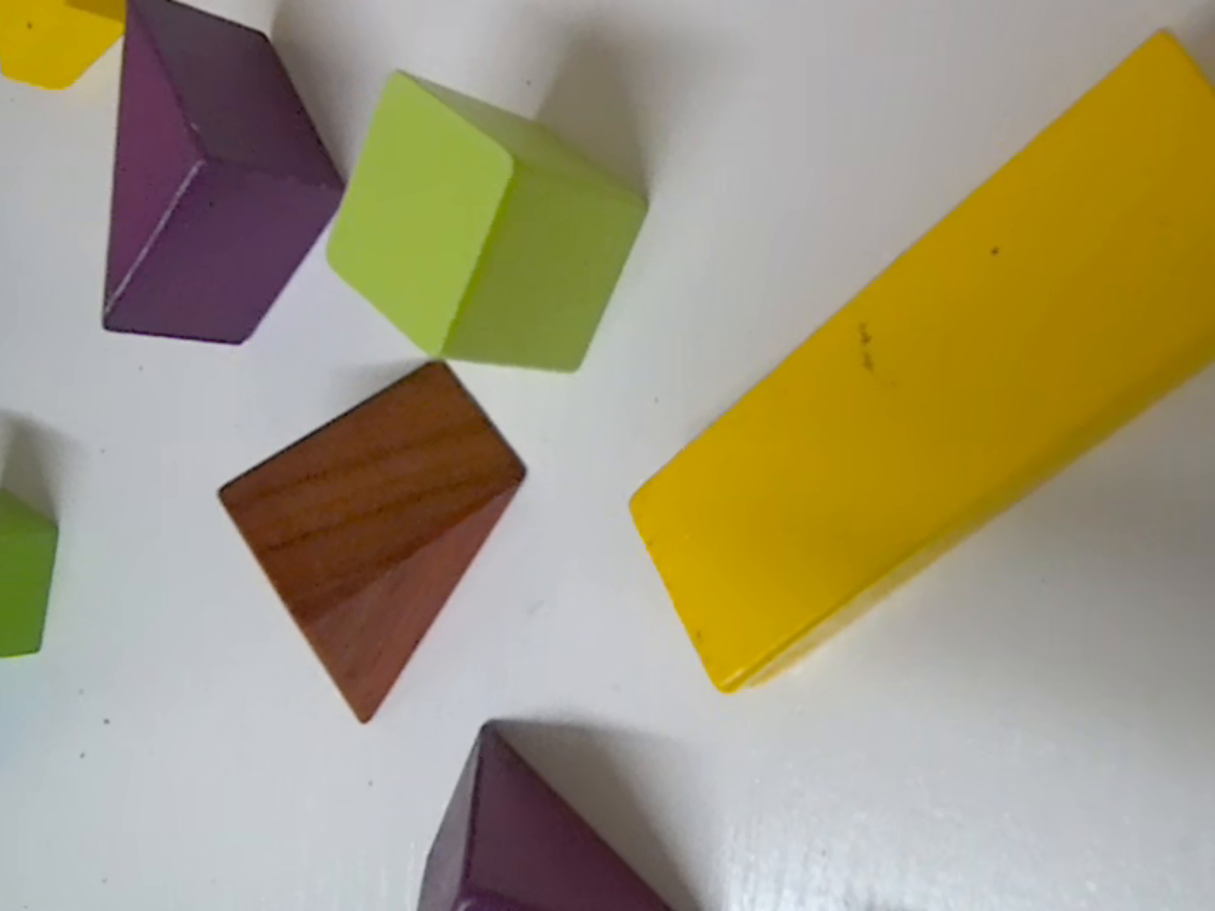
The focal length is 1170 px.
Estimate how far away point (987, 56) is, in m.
0.15
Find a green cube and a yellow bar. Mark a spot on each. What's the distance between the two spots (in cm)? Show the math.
Green cube: pixel (479, 229), depth ≈ 15.7 cm
Yellow bar: pixel (1137, 236), depth ≈ 12.8 cm
Difference across the image ≈ 7.9 cm
Depth difference = 15.7 − 12.8 = 2.9 cm
Total distance = √(difference across the image² + depth difference²) = √(7.9² + 2.9²) = 8.4 cm
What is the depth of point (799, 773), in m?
0.17
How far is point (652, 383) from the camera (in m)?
0.18
